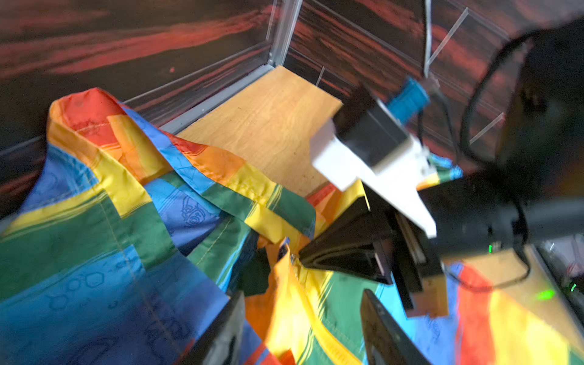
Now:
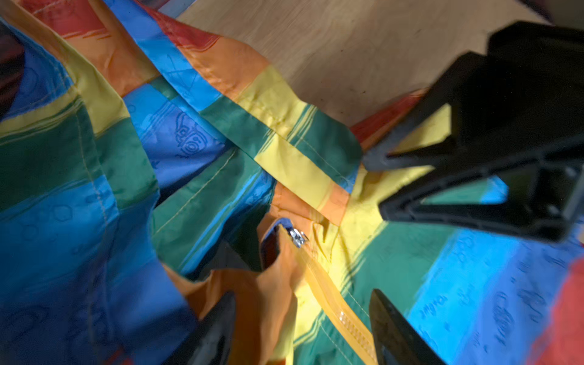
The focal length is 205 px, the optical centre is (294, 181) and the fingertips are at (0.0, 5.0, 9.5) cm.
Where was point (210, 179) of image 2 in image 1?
[217, 237]
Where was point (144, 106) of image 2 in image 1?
[158, 194]
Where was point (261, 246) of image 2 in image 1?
[271, 266]
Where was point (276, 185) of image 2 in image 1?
[261, 238]
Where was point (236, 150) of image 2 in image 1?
[231, 218]
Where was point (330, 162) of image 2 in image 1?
[296, 219]
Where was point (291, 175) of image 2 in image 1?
[271, 231]
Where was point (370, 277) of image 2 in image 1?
[337, 300]
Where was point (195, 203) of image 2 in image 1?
[211, 253]
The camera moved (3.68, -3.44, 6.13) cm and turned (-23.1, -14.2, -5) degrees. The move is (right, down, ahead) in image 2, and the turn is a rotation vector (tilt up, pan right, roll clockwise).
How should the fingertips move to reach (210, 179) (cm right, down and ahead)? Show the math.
In image 1: (217, 237)
Lens distortion: small
With the camera's turn undone = (217, 237) rotated by (23.1, 14.2, 5) degrees = (272, 148)
Parallax in x = 272 - 210 = 62 px
Pixels from centre = 272 - 294 = -22 px
Depth = (focal length × move right - pixels from centre × move ahead) / parallax = (205 × 3.68 - (-22) × 6.13) / 62 = (754.4 - (-134.86)) / 62 = 889.26 / 62 = 14.3 cm
Right of the camera = (x - centre x) × depth / focal length = (210 - 294) × 14.3 / 205 = -5.9 cm
Down from the camera = (y - centre y) × depth / focal length = (179 - 181) × 14.3 / 205 = -0.1 cm
Offset = (right, down, depth) - fingertips = (-5.9, -0.1, 14.3) - (0.0, 5.0, 9.5) = (-5.9, -5.1, 4.8) cm
Would the fingertips close on that exact spot? no
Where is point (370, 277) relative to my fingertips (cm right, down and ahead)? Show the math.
In image 1: (337, 300)
Lens distortion: small
With the camera's turn undone = (337, 300) rotated by (23.1, 14.2, 5) degrees = (378, 216)
Parallax in y = 216 - 277 = -61 px
Pixels from centre = 216 - 181 = 35 px
Depth = (focal length × move down - pixels from centre × move ahead) / parallax = (205 × (-3.44) - 35 × 6.13) / (-61) = (-705.2 - 214.55) / (-61) = -919.75 / (-61) = 15.1 cm
Right of the camera ≈ 5.7 cm
Down from the camera ≈ 6.6 cm
Offset = (right, down, depth) - fingertips = (5.7, 6.6, 15.1) - (0.0, 5.0, 9.5) = (5.7, 1.6, 5.6) cm
Would the fingertips close on that exact spot? no
